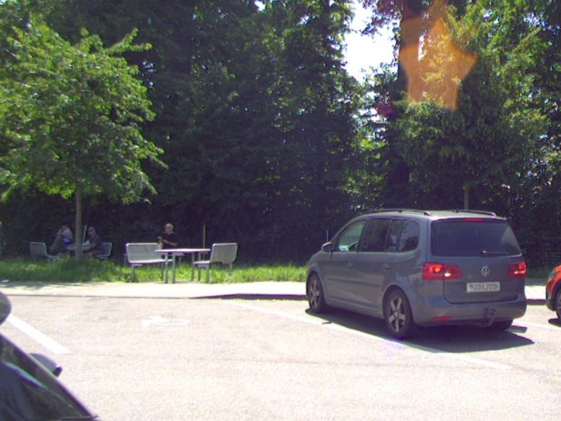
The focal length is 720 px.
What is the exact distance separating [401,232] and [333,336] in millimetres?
1545

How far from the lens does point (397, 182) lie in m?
26.8

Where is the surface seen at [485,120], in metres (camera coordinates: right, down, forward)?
(5.23, -2.23, 17.80)

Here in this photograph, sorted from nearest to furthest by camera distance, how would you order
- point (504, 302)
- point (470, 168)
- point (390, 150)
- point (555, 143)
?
point (504, 302) < point (470, 168) < point (390, 150) < point (555, 143)

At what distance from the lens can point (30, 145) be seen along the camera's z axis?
19.1m

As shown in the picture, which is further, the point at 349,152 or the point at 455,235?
the point at 349,152

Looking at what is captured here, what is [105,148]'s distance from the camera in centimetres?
1917

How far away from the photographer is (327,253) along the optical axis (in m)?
11.2

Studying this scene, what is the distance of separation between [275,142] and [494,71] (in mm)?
10875

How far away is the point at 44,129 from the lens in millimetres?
17757

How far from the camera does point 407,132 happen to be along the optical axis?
17.9 meters

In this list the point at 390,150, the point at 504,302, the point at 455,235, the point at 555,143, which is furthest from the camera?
the point at 555,143

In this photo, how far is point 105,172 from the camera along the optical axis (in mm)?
18993

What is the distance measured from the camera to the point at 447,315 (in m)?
8.48

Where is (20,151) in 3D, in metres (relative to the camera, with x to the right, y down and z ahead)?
(-6.16, -1.36, 18.43)

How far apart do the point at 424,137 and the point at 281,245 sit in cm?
1220

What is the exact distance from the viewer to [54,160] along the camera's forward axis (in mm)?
18112

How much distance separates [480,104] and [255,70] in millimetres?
14081

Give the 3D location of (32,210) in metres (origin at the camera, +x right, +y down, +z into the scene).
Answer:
(-10.01, -0.01, 31.19)

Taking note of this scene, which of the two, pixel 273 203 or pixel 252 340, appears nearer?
pixel 252 340

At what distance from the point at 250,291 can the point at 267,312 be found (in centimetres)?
227

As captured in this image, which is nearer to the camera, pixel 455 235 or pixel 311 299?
pixel 455 235

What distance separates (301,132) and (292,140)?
0.47m
